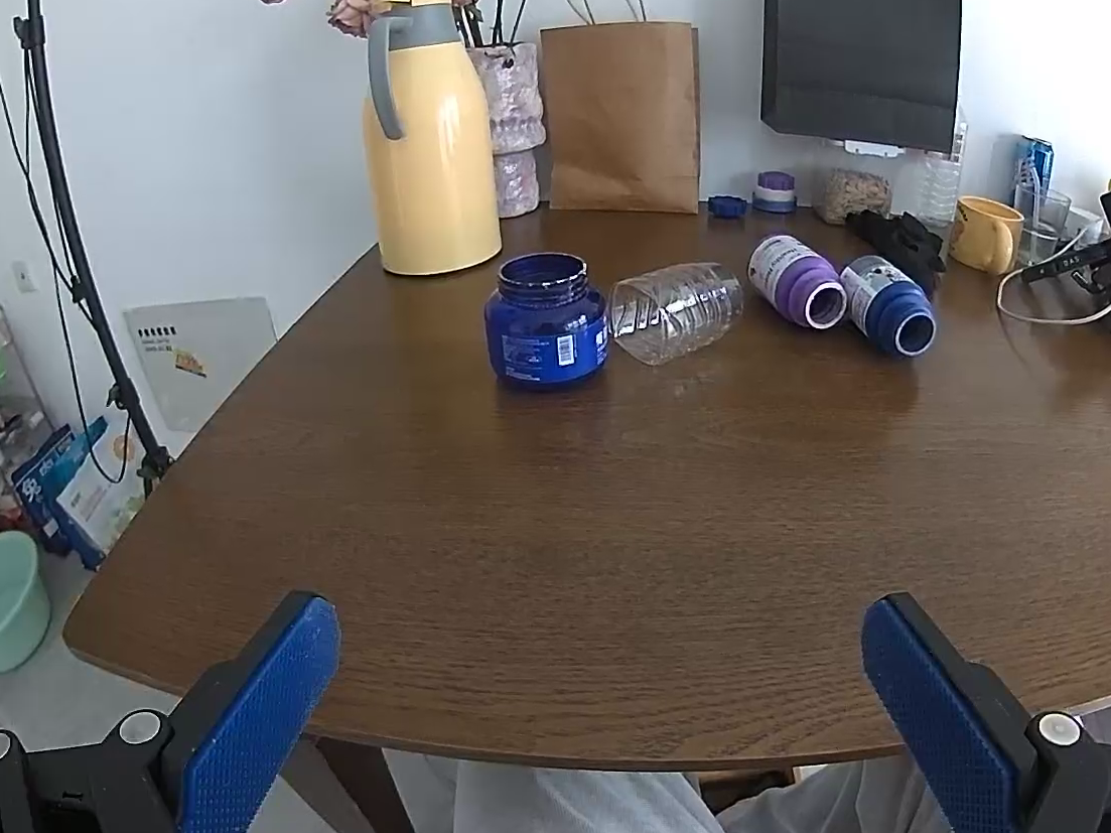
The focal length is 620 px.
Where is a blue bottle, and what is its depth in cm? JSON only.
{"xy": [543, 313], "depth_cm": 40.6}
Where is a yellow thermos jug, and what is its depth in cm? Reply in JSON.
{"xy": [426, 123], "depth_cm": 54.4}
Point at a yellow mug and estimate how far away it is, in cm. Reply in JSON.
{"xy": [985, 237], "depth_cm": 61.4}
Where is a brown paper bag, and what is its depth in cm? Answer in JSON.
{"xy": [615, 82], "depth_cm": 71.8}
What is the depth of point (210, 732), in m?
0.063
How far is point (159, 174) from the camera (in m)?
0.870
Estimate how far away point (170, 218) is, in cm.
91.8
